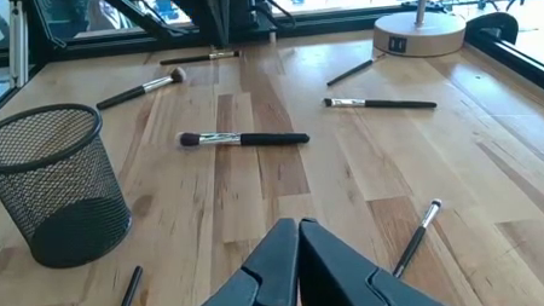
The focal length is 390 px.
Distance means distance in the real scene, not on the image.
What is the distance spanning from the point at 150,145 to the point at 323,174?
20.0cm

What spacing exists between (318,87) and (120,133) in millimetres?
263

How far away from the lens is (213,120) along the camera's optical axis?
48.1 cm

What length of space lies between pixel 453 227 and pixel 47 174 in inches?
11.68

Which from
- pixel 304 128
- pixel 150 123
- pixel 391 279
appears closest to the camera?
pixel 391 279

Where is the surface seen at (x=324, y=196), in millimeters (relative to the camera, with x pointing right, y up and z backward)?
(46, -39, -347)

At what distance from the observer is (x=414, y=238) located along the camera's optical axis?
0.965 feet

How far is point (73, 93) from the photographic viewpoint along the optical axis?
0.580 m

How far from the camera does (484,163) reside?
1.214ft

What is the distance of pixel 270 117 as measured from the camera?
476 millimetres

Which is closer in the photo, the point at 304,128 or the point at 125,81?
the point at 304,128

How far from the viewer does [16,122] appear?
0.993ft

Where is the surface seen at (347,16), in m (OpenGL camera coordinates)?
(0.145, 0.261, -0.761)

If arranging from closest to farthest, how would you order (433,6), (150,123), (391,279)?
(391,279) < (150,123) < (433,6)

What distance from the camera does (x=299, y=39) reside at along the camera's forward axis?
717 millimetres

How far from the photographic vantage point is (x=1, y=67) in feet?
2.330

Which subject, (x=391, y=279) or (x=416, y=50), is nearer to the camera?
(x=391, y=279)

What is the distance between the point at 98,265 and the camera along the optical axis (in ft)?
0.971

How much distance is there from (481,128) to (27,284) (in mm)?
447

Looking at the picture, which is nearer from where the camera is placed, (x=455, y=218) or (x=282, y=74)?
(x=455, y=218)

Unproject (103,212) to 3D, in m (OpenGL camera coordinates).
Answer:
(-0.130, -0.046, -0.298)

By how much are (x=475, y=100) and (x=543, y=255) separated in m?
0.247

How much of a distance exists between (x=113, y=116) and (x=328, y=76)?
0.300m
